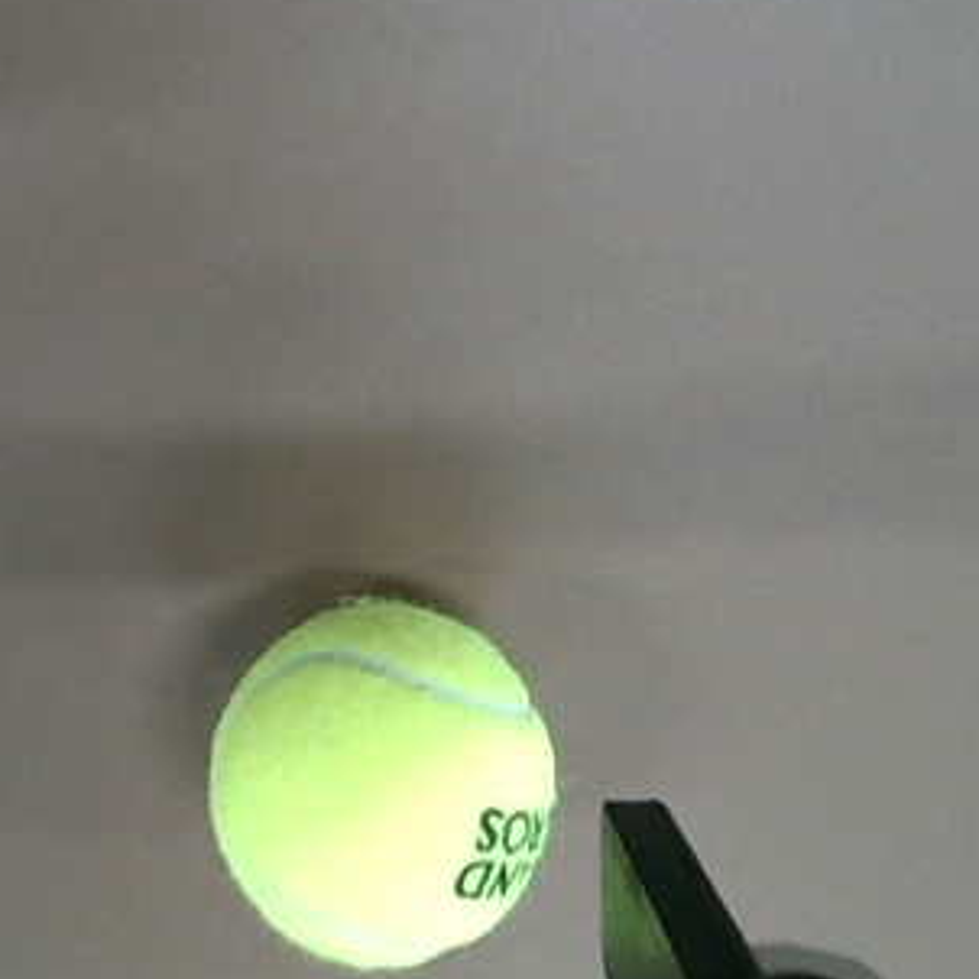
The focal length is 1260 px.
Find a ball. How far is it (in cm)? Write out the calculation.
Position in the image: (384, 753)
Edge pixels: (302, 627), (460, 943)
Apparent span = sqrt((460 - 302)^2 + (943 - 627)^2) = 353 px
Real span ≈ 6.5 cm
Depth = focal length * real span / apparent span = 1260 * 6.5 / 353 = 23.2 cm
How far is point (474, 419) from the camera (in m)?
0.256
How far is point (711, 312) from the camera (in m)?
0.248
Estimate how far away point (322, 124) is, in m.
0.234
